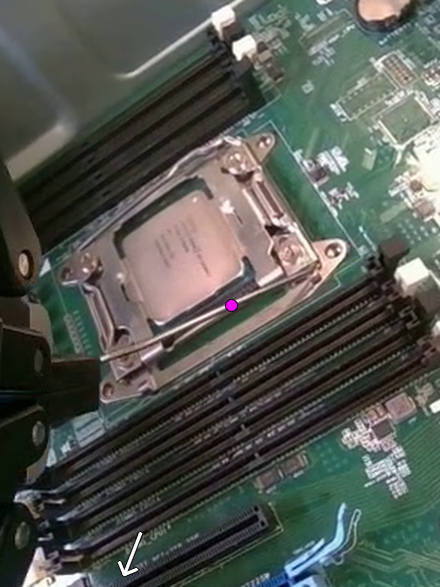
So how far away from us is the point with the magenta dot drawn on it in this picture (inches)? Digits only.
7.9

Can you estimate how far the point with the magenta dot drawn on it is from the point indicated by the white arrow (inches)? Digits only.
3.7

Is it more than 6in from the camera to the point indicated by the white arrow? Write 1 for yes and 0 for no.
1

